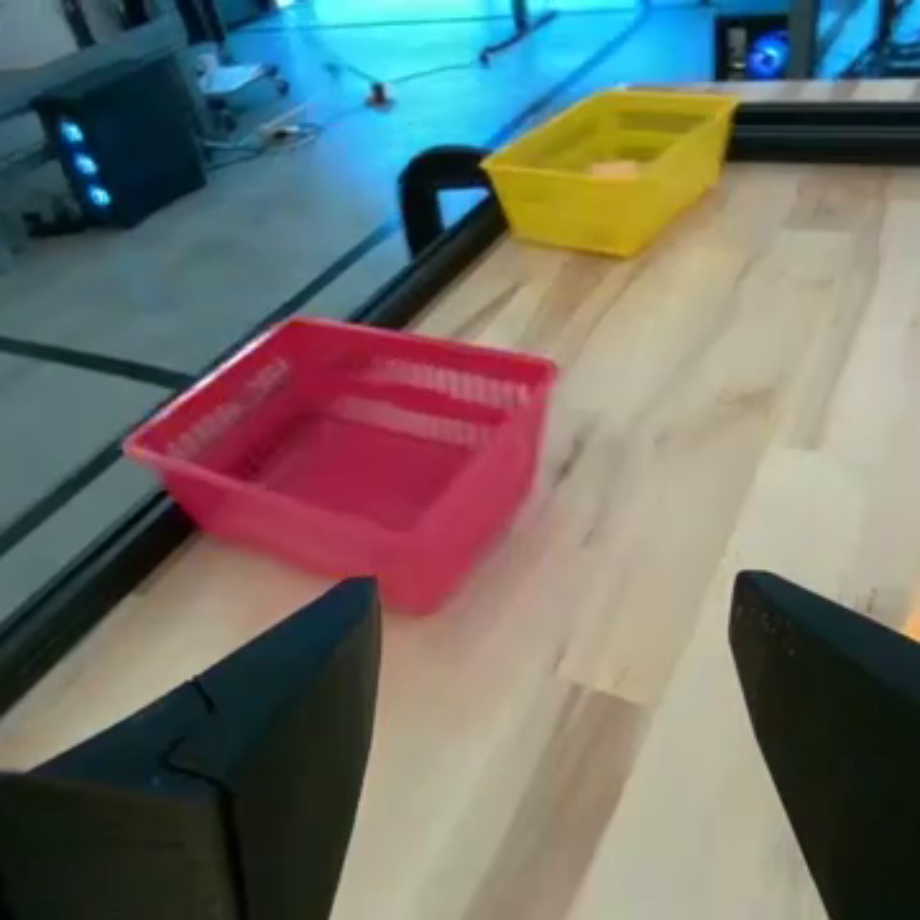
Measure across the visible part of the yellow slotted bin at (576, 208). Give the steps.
True size: about 17.8 cm
Edge pixels: (515, 232), (737, 100)
Size in pixels = sqrt((737 - 515)^2 + (232 - 100)^2) = 258 px
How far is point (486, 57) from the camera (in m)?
4.22
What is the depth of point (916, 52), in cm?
251.9
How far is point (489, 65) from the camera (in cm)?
409.8
